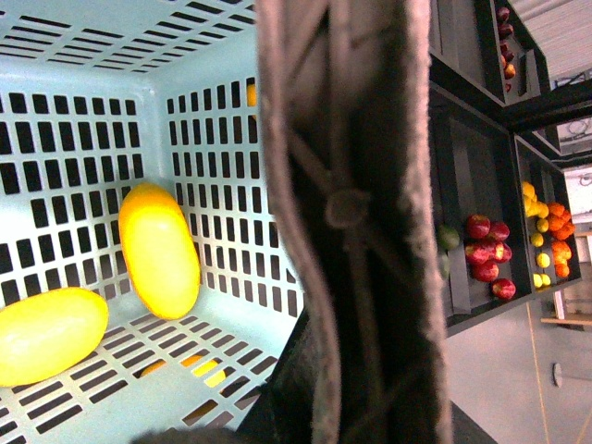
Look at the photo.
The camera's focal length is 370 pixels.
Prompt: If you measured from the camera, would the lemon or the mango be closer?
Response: lemon

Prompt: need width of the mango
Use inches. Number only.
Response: 2.1

